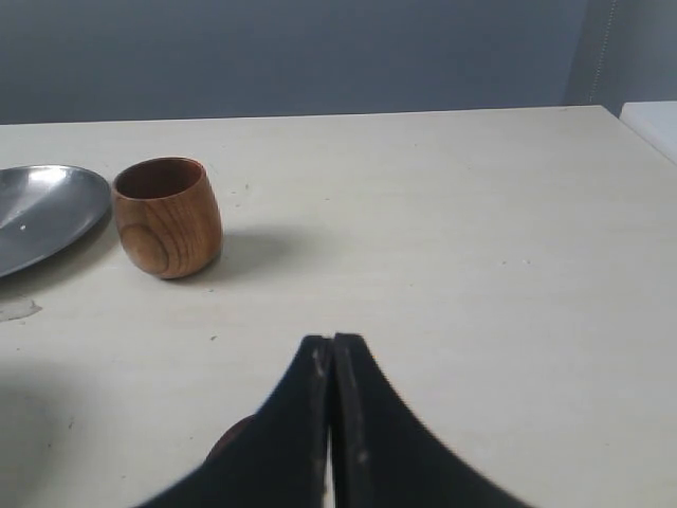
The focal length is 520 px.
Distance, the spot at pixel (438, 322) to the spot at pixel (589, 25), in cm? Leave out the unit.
76.0
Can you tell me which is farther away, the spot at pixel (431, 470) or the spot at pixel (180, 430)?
spot at pixel (180, 430)
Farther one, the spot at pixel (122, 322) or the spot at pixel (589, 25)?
spot at pixel (589, 25)
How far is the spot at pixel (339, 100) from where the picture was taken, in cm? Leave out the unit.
91.3
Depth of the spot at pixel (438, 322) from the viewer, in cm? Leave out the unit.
36.1
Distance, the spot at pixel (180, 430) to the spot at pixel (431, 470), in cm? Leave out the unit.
26.4
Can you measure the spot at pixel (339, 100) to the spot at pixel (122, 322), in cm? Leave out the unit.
63.8
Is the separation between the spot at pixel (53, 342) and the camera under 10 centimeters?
nope
